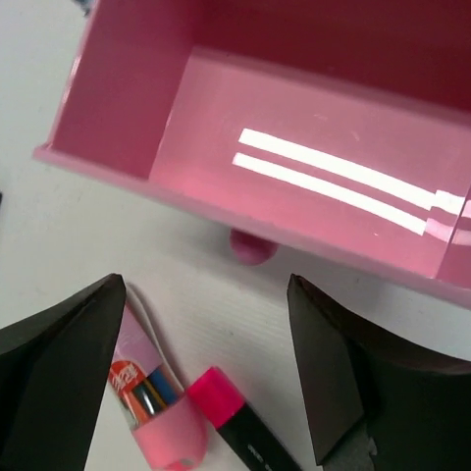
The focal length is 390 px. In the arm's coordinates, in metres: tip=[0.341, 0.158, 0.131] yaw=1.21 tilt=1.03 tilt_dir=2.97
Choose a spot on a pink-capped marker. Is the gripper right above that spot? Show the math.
Pink-capped marker: pixel (236, 417)
Going straight down, the gripper lands at: (263, 284)
Error right in the image ≈ -0.015 m
Error up in the image ≈ -0.085 m
Image right, in the arm's axes = (cos(yaw), sin(yaw)) = (cos(1.21), sin(1.21)) = (0.353, 0.936)
Image up, in the arm's axes = (-sin(yaw), cos(yaw)) = (-0.936, 0.353)
Move = error right * image right + error up * image up = -0.015 * (0.353, 0.936) + (-0.085) * (-0.936, 0.353) = (0.074, -0.044) m
New position = tip + move = (0.341, 0.158) + (0.074, -0.044) = (0.415, 0.114) m
Length of the move = sqrt(0.074^2 + (-0.044)^2) = 0.086 m
Lined up (within 0.02 m)? 0.086 >= 0.02, so no
